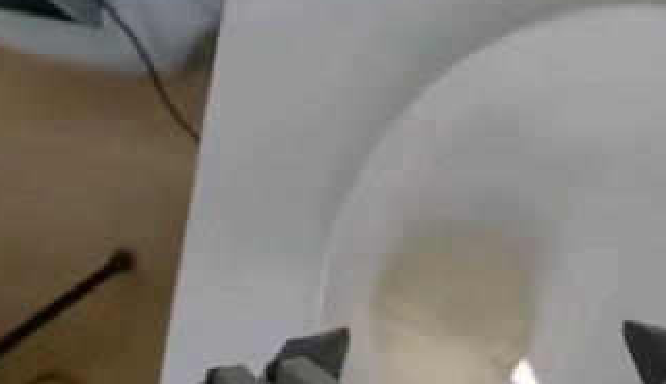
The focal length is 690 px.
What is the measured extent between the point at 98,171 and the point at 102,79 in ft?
0.454

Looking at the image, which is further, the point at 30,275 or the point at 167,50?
the point at 30,275

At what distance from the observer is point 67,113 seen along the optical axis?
1.119 meters

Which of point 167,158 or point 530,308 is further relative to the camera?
point 167,158

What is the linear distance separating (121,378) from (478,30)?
3.200ft

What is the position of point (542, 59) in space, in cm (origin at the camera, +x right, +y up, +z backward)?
(9.7, 6.1, -30.5)

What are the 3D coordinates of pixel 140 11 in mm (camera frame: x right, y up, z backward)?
(-232, 223, -895)

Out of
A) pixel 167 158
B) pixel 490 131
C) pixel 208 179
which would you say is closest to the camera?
pixel 490 131

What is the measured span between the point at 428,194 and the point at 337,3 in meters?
0.105

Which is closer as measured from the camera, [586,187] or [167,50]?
[586,187]

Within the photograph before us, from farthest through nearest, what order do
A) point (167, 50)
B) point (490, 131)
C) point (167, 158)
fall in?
point (167, 158), point (167, 50), point (490, 131)

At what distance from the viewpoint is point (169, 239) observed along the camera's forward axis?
1.112m

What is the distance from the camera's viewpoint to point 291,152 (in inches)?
13.82

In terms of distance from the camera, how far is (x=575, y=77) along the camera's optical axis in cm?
30.7

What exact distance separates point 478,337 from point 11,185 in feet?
3.228

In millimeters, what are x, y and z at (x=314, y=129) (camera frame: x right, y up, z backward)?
(-8, 31, -348)

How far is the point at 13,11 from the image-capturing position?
2.927 feet

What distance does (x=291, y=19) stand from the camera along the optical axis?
0.346m

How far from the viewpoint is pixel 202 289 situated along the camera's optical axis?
0.364m

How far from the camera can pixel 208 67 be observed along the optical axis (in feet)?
3.519

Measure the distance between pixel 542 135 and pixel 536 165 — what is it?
0.015 m

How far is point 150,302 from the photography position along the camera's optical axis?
44.31 inches

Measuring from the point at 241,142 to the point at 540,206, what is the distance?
0.499 feet
